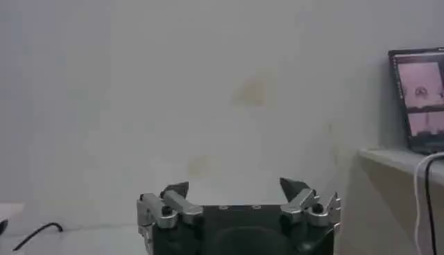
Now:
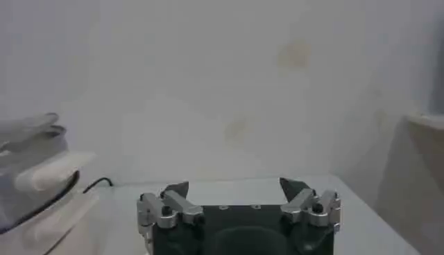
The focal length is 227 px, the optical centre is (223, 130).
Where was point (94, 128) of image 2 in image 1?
[46, 168]
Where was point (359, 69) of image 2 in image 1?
[311, 109]
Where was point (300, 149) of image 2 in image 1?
[261, 186]
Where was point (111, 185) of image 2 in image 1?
[61, 230]
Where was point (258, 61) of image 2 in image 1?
[216, 101]
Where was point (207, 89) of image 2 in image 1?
[167, 127]
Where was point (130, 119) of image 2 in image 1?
[85, 158]
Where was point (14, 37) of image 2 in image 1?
out of view
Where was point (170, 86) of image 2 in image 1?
[128, 125]
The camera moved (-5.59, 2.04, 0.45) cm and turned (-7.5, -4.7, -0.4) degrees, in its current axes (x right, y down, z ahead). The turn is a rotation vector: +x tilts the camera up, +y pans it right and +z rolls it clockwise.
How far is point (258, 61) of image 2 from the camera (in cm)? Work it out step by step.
Same point in image 1: (216, 101)
Lens distortion: small
Without the rotation = (216, 101) rotated by (7.5, 4.7, 0.4) degrees = (235, 70)
Disparity in x = 235 − 258 = -23 px
Pixels from centre = 235 − 223 = 12 px
Depth = (focal length × move right − pixels from centre × move ahead) / disparity = (227 × (-5.59) − 12 × 0.45) / (-23) = (-1268.93 − 5.4) / (-23) = -1274.33 / (-23) = 55.4 cm
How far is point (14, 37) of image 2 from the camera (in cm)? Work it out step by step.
Same point in image 1: out of view, so can't triangulate
Depth ≈ 55.0 cm
